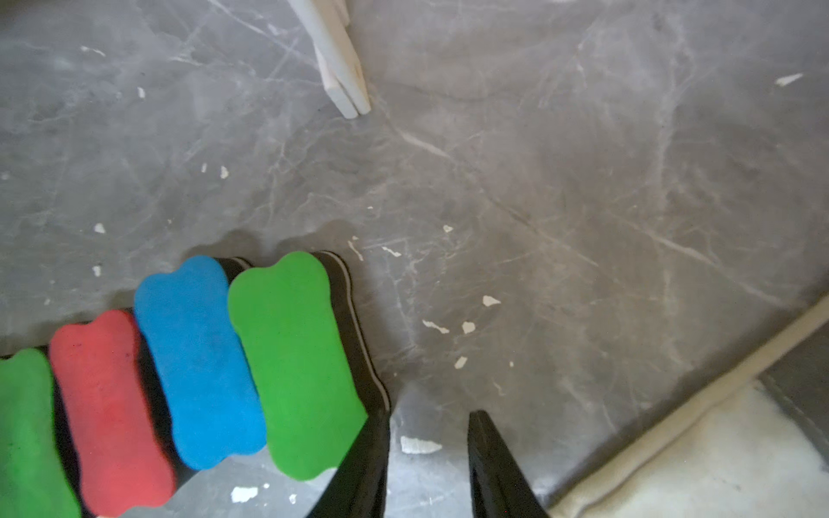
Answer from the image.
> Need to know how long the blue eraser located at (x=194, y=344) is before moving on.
66 millimetres.
